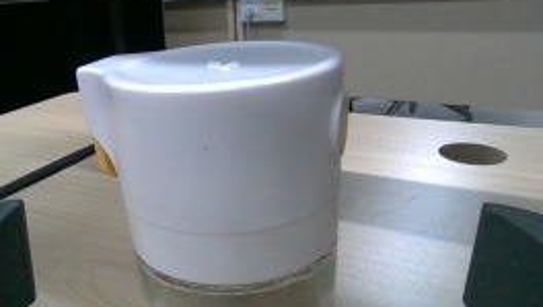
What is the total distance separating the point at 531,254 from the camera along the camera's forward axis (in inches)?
3.25

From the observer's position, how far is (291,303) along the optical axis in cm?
12.0

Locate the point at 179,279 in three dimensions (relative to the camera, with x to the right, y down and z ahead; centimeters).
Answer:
(-2.4, 3.2, 11.2)

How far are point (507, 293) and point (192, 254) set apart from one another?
6.5cm

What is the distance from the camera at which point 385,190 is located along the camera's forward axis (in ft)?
1.131

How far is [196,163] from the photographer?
0.319ft

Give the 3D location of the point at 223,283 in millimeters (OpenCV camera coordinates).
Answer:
(-12, 33, 110)

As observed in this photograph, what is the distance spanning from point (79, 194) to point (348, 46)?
4.797ft

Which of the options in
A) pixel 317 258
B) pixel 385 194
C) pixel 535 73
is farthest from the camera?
pixel 535 73

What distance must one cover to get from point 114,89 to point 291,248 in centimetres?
5.7

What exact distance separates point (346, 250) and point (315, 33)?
1522 millimetres

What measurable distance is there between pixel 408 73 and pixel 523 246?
5.305ft

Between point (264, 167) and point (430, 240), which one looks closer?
point (264, 167)

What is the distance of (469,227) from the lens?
0.296 m

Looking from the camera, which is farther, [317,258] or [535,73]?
[535,73]

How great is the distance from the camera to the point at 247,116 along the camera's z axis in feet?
0.311

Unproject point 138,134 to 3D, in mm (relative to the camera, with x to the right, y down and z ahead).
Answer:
(-30, -4, 99)

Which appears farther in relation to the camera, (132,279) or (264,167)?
(132,279)

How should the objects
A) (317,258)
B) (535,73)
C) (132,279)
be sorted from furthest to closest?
1. (535,73)
2. (132,279)
3. (317,258)

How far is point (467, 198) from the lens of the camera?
0.331 meters

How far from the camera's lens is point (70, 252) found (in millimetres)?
262

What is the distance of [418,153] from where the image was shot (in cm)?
40.8

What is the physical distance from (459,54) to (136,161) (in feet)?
5.238
